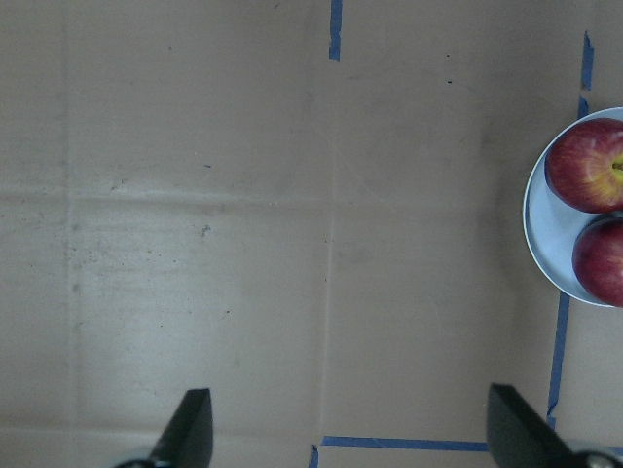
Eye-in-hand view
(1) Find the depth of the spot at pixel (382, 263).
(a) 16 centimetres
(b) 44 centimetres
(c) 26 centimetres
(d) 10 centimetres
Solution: b
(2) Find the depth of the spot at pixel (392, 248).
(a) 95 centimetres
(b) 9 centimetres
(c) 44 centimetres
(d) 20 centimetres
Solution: c
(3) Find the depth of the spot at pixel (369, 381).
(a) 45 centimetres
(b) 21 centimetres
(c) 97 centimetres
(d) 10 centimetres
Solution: a
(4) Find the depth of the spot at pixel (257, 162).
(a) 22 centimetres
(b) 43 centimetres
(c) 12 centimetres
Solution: b
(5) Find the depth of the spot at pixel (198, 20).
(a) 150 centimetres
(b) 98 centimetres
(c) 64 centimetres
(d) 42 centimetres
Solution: d
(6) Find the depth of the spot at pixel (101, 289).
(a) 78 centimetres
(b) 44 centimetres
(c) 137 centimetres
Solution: b
